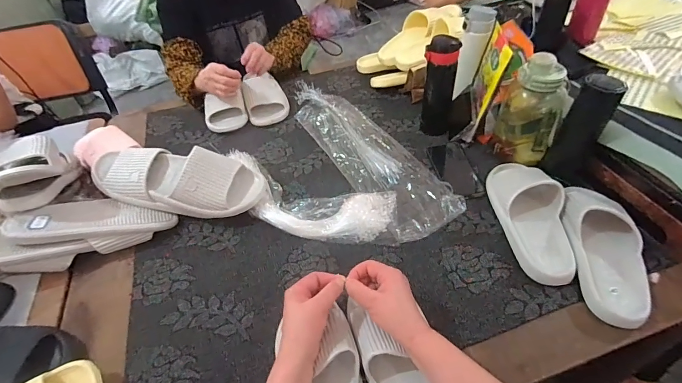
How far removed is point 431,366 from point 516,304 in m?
0.206

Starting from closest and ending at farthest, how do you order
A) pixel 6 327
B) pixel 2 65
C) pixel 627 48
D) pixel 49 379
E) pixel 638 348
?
pixel 49 379, pixel 6 327, pixel 627 48, pixel 638 348, pixel 2 65

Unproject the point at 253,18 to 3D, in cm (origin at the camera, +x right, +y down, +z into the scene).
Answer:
(-27.5, -54.5, 113.8)

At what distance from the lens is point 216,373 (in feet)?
1.663

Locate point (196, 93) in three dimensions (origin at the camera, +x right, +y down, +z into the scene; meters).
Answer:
(-0.391, -0.267, 0.978)

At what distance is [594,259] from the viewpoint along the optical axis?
1.841 feet

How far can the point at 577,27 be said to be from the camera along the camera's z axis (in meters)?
0.882

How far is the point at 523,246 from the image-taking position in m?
0.592

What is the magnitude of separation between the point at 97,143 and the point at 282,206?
43.4 cm

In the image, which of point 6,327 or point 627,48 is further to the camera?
point 627,48

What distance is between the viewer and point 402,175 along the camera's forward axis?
738 millimetres

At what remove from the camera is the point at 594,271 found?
551 millimetres

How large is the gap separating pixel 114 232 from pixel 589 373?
1231 millimetres

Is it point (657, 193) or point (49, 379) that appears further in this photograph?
point (657, 193)

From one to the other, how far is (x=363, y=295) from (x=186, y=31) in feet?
3.432

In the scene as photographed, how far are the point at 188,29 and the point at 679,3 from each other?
4.623ft

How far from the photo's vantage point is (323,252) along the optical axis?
64.3 cm

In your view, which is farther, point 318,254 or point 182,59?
point 182,59

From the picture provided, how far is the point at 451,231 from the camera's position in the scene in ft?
2.141

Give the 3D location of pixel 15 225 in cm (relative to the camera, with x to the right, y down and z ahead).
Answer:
(-54.6, 5.8, 60.5)

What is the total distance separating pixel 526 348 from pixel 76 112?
2.520m

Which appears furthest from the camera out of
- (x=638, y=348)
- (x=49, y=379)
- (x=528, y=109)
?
(x=638, y=348)

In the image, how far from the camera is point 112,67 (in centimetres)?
243.1
